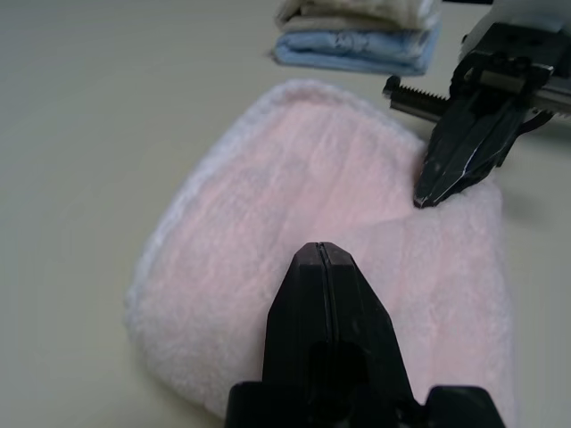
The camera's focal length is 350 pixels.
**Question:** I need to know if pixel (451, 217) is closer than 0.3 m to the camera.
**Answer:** Yes

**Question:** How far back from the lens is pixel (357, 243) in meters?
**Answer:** In this image, the depth of pixel (357, 243) is roughly 0.147 m.

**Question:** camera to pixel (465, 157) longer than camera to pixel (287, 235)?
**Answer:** Yes

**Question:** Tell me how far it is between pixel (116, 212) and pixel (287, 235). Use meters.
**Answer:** Going straight from pixel (116, 212) to pixel (287, 235) covers 0.148 m.

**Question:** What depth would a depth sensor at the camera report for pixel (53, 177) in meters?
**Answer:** From the viewpoint of this photo, pixel (53, 177) is 0.264 m away.

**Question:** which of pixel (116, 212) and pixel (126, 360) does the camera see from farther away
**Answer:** Measured from the camera, the farther of pixel (116, 212) and pixel (126, 360) is pixel (116, 212).

